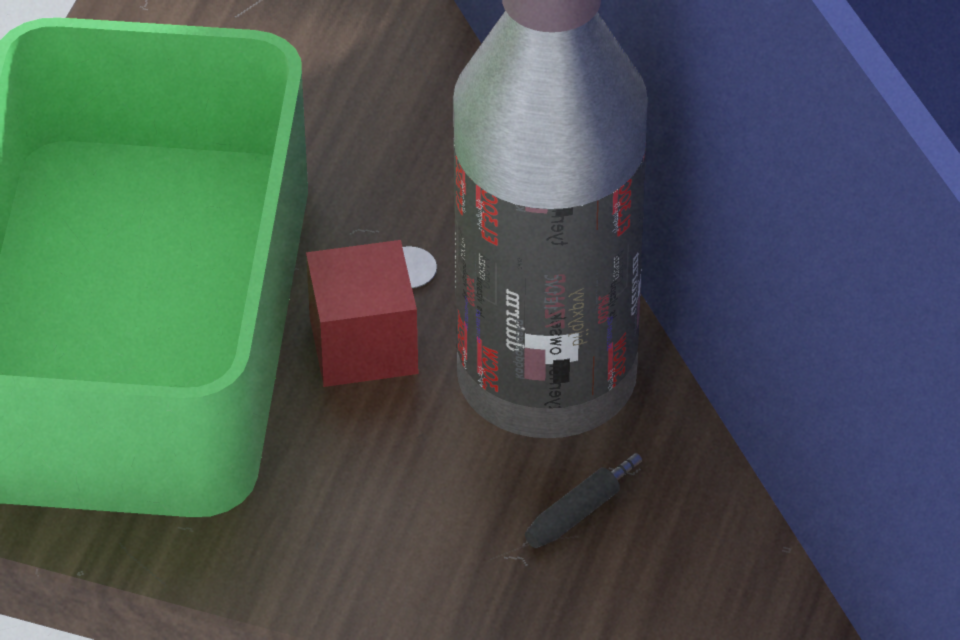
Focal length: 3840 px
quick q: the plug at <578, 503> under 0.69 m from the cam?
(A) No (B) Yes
(A) No
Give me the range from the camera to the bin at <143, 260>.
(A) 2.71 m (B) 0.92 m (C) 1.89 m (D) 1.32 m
(D) 1.32 m
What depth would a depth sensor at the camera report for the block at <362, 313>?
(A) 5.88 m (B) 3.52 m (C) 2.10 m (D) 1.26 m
(D) 1.26 m
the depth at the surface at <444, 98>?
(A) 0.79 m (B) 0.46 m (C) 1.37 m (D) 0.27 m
(C) 1.37 m
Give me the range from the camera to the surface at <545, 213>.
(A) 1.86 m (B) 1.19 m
(B) 1.19 m
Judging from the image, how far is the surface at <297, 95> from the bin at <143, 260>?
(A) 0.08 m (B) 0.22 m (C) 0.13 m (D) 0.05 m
(A) 0.08 m
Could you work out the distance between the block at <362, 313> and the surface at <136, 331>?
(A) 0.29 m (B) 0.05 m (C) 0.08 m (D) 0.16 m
(C) 0.08 m
